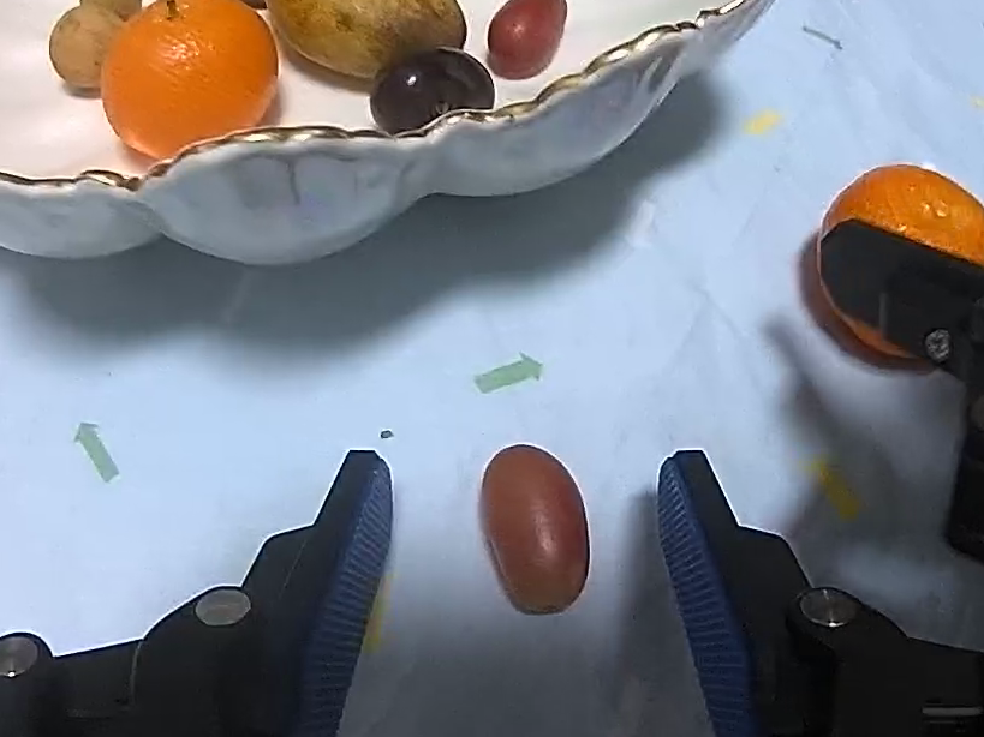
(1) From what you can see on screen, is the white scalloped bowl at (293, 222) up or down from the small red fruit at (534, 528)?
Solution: Up
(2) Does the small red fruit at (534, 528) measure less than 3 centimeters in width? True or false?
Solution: True
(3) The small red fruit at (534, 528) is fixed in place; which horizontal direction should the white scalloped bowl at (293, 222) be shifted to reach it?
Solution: Right
